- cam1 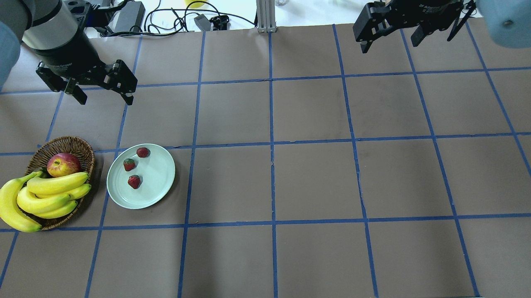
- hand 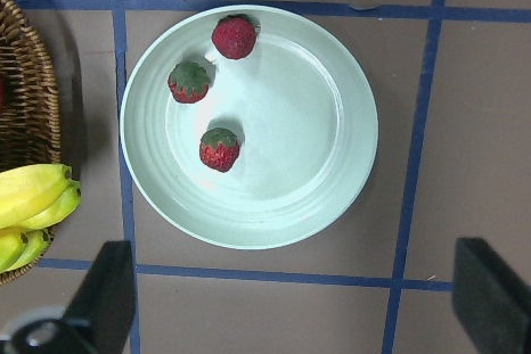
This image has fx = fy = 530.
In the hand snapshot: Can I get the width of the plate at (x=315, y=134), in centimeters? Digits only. 19.5
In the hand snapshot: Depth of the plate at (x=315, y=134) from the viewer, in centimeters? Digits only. 42.1
